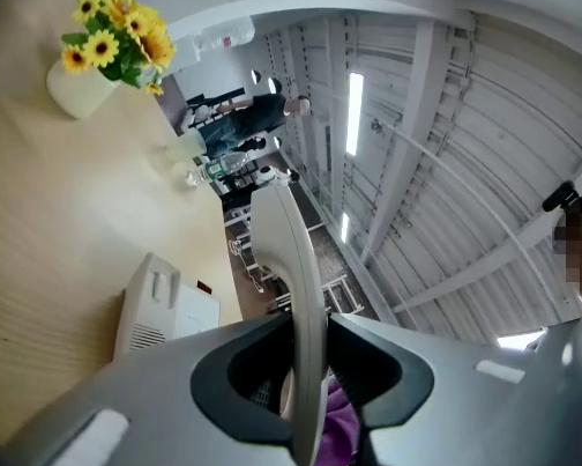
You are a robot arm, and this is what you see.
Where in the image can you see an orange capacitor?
I'd need a view that shows the orange capacitor, and this one doesn't.
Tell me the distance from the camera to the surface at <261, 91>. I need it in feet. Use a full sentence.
The camera sees the surface at <261, 91> at a depth of 14.8 ft.
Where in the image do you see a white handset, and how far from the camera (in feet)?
<284, 254>, 0.3 ft
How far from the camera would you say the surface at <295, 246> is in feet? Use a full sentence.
In this image, the depth of the surface at <295, 246> is roughly 0.3 ft.
